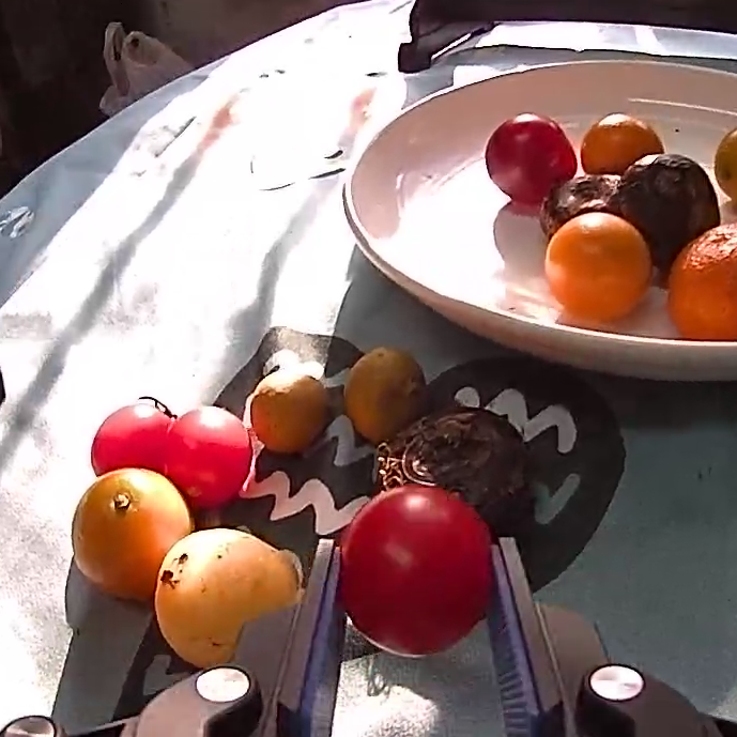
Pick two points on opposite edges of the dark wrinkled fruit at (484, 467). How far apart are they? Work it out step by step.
True size ≈ 4.0 cm
Endpoints: (396, 435), (533, 486)
Size in the image = √((533 - 396)² + (486 - 435)²) = 146 px
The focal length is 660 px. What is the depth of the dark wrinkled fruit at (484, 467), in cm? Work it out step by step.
Distance = focal length · true size / size in the image = 660 · 4.0 / 146 = 18.1 cm
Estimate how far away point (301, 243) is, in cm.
30.2
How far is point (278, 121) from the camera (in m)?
0.425
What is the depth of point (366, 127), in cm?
39.6
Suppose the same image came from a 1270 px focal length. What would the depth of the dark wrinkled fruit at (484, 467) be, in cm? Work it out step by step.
Distance = focal length · true size / size in the image = 1270 · 4.0 / 146 = 34.8 cm
